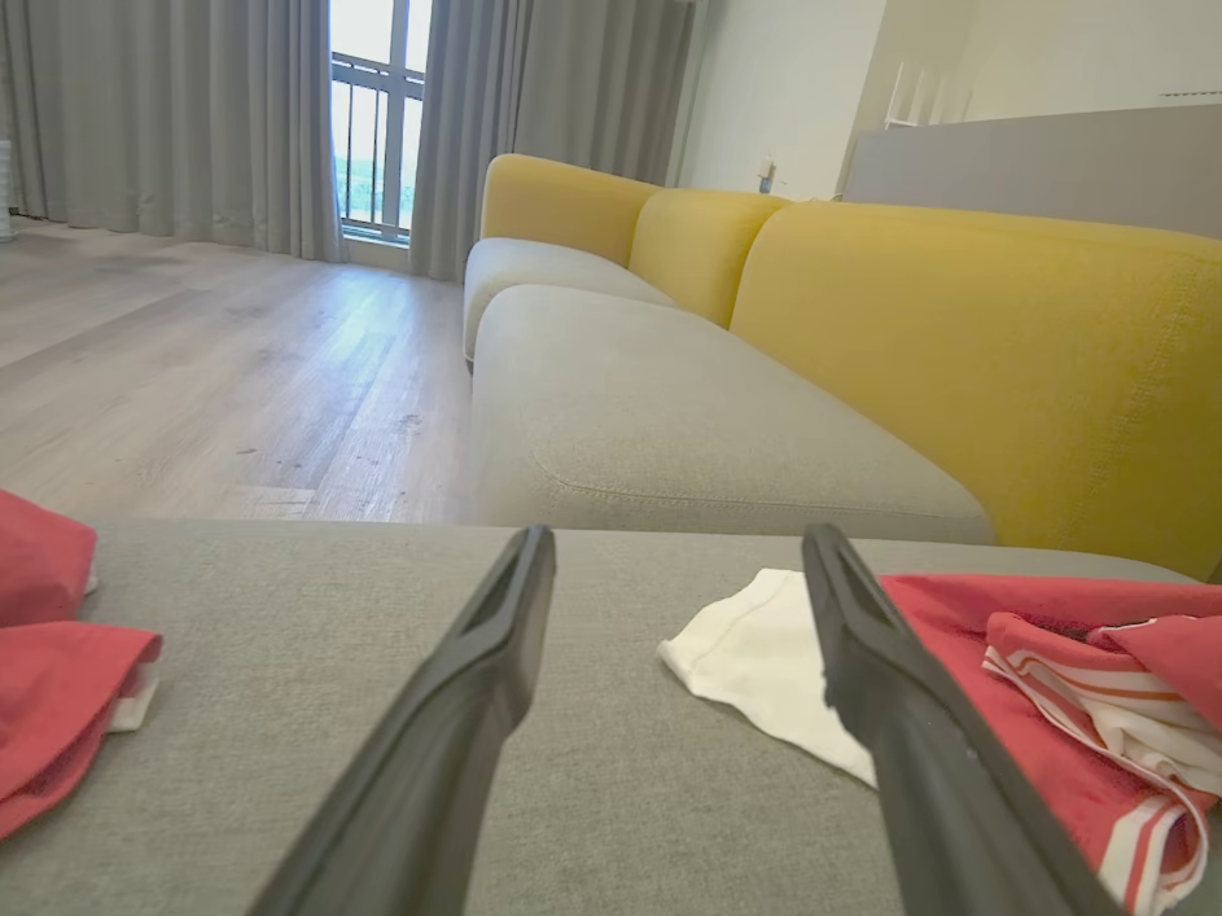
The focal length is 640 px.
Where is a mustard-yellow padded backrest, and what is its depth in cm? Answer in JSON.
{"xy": [1085, 358], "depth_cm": 69.6}
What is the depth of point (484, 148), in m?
3.132
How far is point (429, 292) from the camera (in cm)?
293.2
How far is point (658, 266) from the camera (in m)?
2.211
